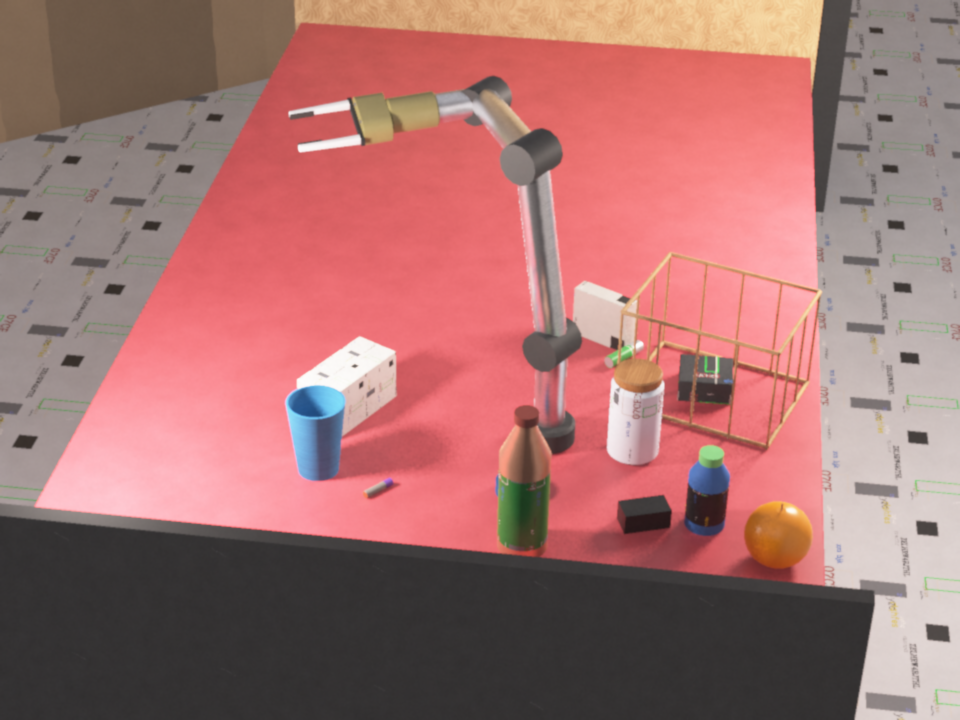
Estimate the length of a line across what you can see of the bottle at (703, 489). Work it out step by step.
True size: about 5.2 cm
Edges: (687, 488), (728, 492)
Size in the image = sqrt((728 - 687)^2 + (492 - 488)^2) = 41 px
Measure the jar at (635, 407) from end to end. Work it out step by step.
True size: about 14.3 cm
Edges: (632, 464), (639, 359)
Size in the image = sqrt((639 - 632)^2 + (464 - 359)^2) = 105 px
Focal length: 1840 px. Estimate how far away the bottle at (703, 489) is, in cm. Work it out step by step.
Distance = focal length * true size / size in the image = 1840 * 5.2 / 41 = 233.4 cm
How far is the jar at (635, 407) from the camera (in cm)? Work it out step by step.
Distance = focal length * true size / size in the image = 1840 * 14.3 / 105 = 250.6 cm
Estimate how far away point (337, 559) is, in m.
1.870
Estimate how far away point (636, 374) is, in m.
2.389
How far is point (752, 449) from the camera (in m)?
2.479
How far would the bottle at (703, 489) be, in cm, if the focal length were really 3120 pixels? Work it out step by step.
Distance = focal length * true size / size in the image = 3120 * 5.2 / 41 = 395.7 cm
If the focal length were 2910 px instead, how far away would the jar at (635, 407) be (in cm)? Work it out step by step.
Distance = focal length * true size / size in the image = 2910 * 14.3 / 105 = 396.3 cm
